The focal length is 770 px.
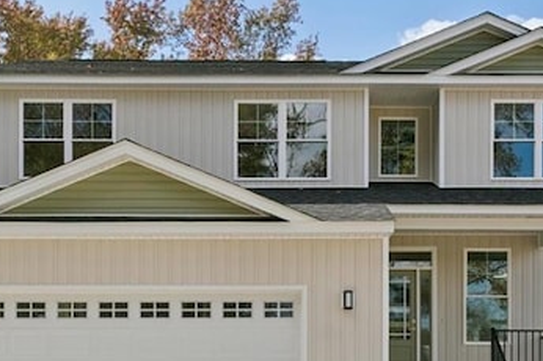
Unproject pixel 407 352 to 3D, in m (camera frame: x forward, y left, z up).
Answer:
(13.49, -2.43, -3.07)

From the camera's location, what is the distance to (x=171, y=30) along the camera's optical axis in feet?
85.9

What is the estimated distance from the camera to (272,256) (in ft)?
34.3

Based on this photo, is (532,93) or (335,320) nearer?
(335,320)

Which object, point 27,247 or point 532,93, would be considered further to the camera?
point 532,93

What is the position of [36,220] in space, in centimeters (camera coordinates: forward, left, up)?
(1052, 317, -55)

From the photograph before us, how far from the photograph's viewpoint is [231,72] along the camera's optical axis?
14.2m

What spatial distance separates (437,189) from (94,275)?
20.5ft

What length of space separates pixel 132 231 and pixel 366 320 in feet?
11.1

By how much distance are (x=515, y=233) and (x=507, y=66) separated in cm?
312

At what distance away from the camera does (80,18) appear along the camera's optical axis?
999 inches

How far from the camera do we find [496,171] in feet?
44.8

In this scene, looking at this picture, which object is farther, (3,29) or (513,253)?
(3,29)

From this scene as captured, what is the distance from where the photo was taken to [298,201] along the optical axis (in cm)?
1256

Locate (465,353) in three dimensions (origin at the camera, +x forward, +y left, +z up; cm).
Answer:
(1329, -343, -306)

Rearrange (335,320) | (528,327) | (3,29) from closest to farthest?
(335,320) < (528,327) < (3,29)

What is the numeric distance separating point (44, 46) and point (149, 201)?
15.2 meters

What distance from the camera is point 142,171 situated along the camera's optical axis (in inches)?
431

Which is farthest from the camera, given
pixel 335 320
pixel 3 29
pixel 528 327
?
pixel 3 29

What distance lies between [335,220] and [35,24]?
17.1 metres

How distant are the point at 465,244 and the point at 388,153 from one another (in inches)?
97.2

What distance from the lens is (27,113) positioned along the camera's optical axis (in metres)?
14.2

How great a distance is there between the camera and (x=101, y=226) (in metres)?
10.3
